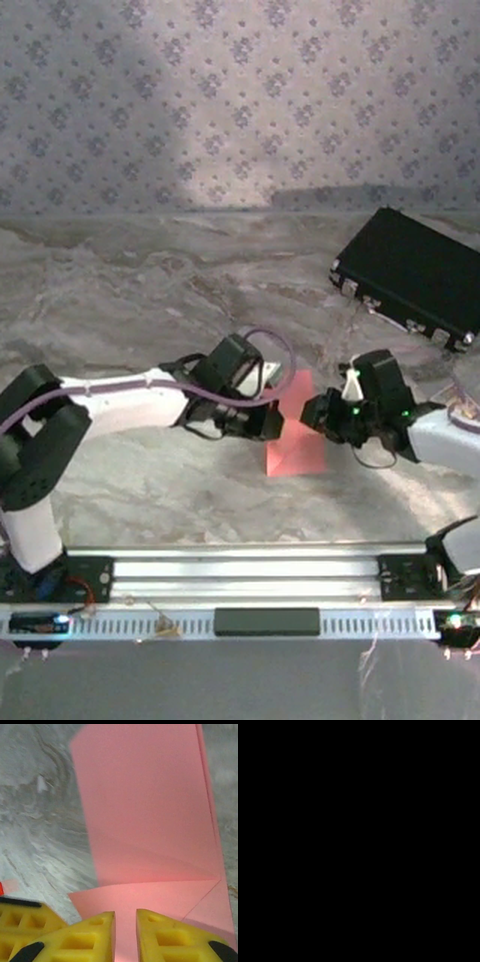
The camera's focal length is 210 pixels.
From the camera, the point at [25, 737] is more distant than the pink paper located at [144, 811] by 10.3 centimetres.
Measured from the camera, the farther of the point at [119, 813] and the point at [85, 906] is the point at [85, 906].
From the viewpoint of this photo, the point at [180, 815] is 10.3 centimetres away.
